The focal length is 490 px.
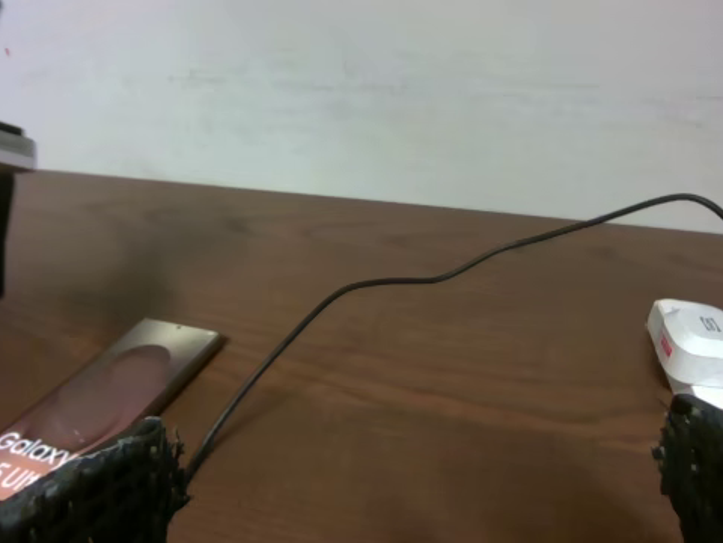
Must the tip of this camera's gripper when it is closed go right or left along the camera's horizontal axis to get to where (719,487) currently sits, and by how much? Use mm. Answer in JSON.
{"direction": "right", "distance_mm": 49}

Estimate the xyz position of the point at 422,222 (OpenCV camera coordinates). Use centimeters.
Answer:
(7.3, -5.7, 57.0)

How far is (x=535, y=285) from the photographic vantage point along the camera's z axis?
0.45 metres

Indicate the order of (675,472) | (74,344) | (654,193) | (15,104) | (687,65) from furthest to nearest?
(15,104)
(654,193)
(687,65)
(74,344)
(675,472)

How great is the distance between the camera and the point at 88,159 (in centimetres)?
73.1

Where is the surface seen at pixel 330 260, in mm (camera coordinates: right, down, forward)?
(-30, -12, 503)

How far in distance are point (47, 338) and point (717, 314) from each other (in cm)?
50.3

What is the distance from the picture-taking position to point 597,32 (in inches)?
18.06

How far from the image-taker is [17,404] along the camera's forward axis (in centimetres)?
34.7

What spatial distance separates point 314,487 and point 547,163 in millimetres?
423

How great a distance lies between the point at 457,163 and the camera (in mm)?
565

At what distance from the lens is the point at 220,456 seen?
30.1cm

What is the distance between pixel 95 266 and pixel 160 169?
23.7 cm

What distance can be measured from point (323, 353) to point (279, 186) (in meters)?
0.34

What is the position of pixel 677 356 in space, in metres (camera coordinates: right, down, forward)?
(0.207, 0.056, 0.303)

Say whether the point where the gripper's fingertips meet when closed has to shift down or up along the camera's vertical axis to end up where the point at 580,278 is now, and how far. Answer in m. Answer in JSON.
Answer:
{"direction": "up", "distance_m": 0.028}

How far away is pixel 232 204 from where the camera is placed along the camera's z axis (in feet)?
2.08

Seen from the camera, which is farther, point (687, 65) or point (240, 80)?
point (240, 80)

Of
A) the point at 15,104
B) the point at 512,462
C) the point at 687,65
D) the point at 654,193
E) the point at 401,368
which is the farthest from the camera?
the point at 15,104

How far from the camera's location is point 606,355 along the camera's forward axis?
1.184ft

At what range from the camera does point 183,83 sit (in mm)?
626

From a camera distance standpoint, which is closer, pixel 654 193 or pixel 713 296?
pixel 713 296

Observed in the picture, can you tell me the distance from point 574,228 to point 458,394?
0.998ft

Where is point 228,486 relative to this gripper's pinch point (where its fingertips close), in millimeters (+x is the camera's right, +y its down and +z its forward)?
(-83, 87, 189)

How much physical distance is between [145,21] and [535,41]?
0.46 m

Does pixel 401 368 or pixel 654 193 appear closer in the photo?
pixel 401 368

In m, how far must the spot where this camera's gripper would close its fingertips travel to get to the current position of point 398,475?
0.21
